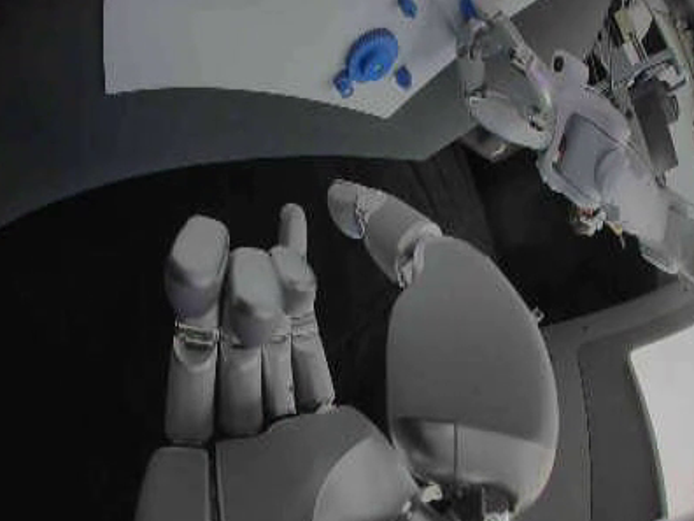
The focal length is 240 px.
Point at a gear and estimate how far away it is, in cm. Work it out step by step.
Location: (370, 53)
Edges: (373, 30), (373, 79)
Size in the image = 79 − 30 = 49 px
Actual size ≈ 4.5 cm
Depth = focal length × actual size ÷ size in the image = 240 × 4.5 ÷ 49 = 22.0 cm
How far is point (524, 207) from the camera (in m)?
2.088
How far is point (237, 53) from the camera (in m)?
0.156
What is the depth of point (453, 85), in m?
0.353
